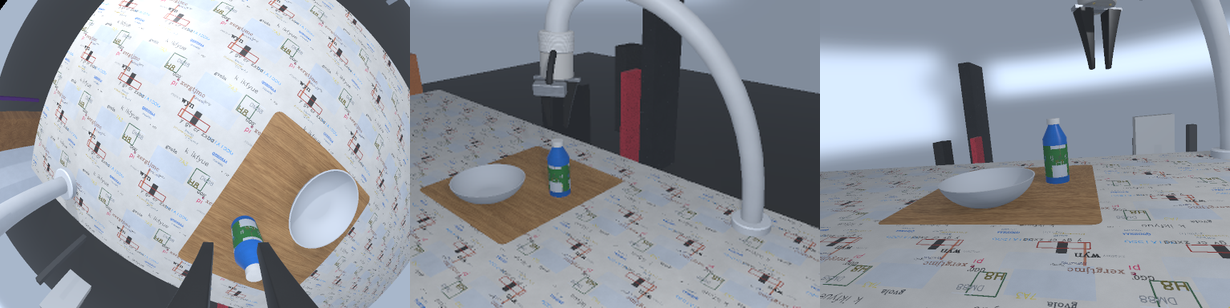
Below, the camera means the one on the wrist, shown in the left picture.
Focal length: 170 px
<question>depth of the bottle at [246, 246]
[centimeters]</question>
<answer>23.6 cm</answer>
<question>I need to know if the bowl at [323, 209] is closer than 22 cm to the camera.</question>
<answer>no</answer>
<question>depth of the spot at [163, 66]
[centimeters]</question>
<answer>31.5 cm</answer>
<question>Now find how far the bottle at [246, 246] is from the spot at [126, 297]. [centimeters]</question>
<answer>232.5 cm</answer>
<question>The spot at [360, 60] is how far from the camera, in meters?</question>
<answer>0.263 m</answer>
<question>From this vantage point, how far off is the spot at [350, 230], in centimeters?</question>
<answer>32.0 cm</answer>
